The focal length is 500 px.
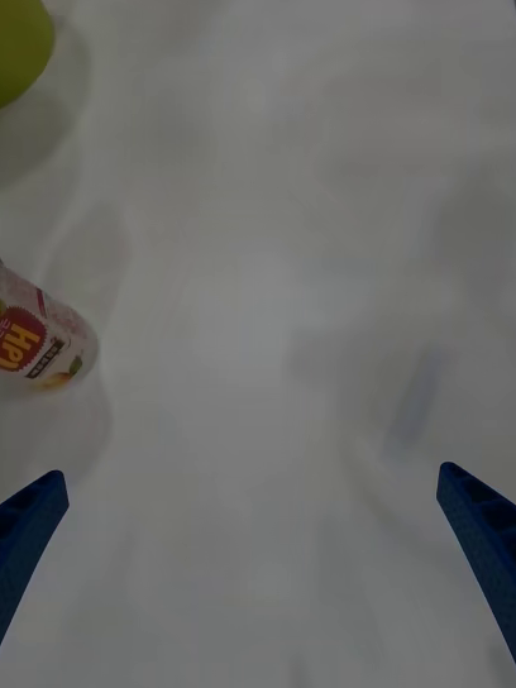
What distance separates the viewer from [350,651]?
0.297 meters

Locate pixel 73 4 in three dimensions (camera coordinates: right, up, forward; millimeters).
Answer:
(-191, 352, 508)

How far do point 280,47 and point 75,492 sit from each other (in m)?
0.408

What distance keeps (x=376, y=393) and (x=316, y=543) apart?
10.4 centimetres

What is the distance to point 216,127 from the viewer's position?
1.398ft

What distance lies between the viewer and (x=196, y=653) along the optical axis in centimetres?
31.3

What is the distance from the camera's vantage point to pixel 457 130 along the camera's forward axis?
14.91 inches

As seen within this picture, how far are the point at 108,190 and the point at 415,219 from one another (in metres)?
0.259

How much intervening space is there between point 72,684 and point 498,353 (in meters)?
0.355

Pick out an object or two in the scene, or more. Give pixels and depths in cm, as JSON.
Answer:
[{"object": "bottle", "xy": [24, 340], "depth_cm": 31.2}]

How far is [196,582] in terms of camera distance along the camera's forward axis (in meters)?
0.325

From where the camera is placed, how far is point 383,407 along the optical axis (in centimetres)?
33.2

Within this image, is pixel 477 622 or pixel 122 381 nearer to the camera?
pixel 477 622

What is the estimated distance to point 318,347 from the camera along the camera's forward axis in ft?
1.159

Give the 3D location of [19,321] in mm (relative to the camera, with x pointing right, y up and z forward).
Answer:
(-145, 14, 301)

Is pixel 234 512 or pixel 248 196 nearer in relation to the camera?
pixel 234 512

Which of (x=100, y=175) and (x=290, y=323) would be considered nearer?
(x=290, y=323)

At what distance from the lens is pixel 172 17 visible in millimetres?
474
